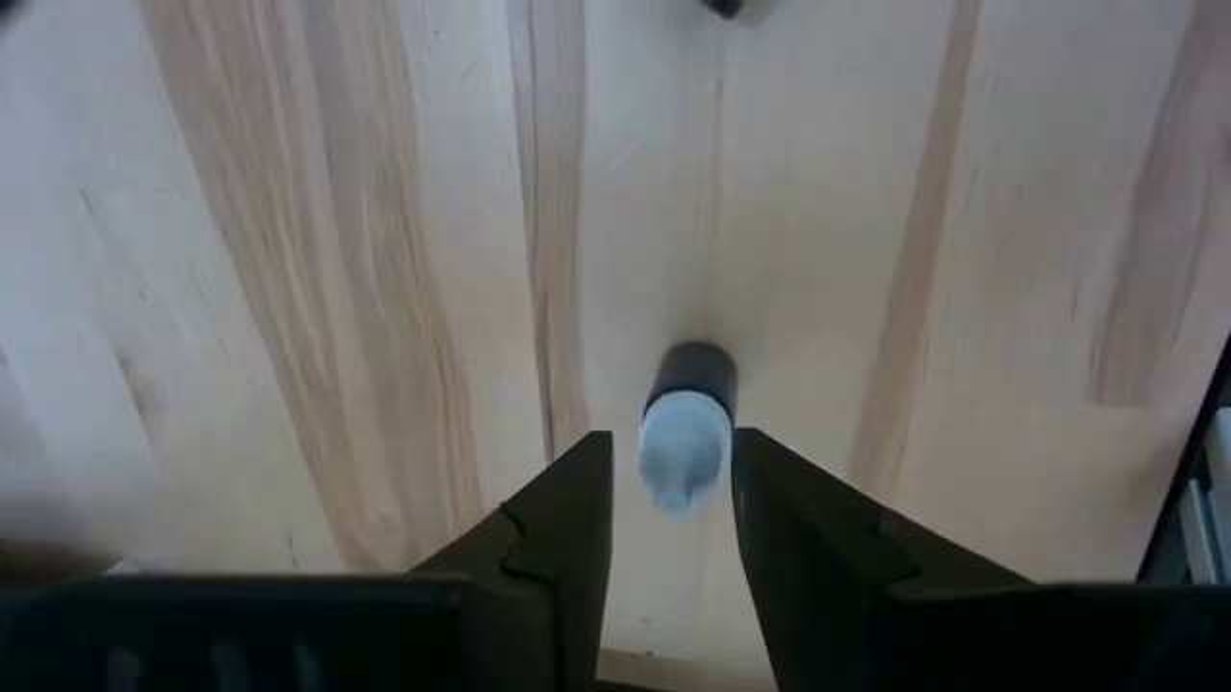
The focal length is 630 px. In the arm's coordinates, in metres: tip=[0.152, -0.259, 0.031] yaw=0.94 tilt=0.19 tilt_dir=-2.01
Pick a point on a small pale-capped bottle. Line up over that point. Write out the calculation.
Small pale-capped bottle: at (685, 427)
Going straight down, the gripper lands at: (677, 460)
Gap right in the picture ≈ 0.001 m
Gap up in the picture ≈ 0.004 m
Picture right, in the arm's axes = (cos(yaw), sin(yaw)) = (cos(0.94), sin(0.94)) = (0.590, 0.808)
Picture up, in the arm's axes = (-sin(yaw), cos(yaw)) = (-0.808, 0.590)
Move = gap right × picture right + gap up × picture up = 0.001 × (0.590, 0.808) + 0.004 × (-0.808, 0.590) = (-0.003, 0.003) m
New position = tip + move = (0.152, -0.259) + (-0.003, 0.003) = (0.149, -0.256) m
Distance to move = √((-0.003)² + 0.003²) = 0.004 m
Lined up before the move (within 0.02 m)? 0.004 < 0.02, so yes
